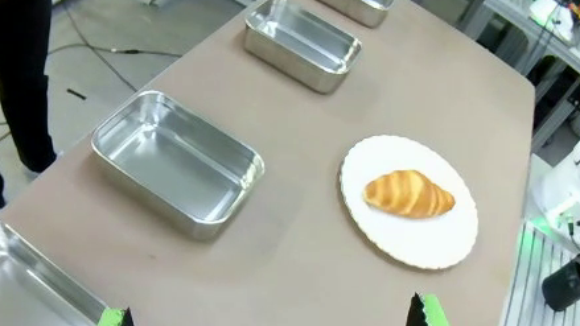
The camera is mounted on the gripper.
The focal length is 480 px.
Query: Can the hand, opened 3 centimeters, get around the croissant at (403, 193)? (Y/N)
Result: N
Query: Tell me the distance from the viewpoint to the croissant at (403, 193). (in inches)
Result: 24.1 inches
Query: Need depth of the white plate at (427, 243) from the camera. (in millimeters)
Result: 613 millimeters
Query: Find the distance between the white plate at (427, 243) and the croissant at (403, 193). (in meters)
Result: 0.078 meters
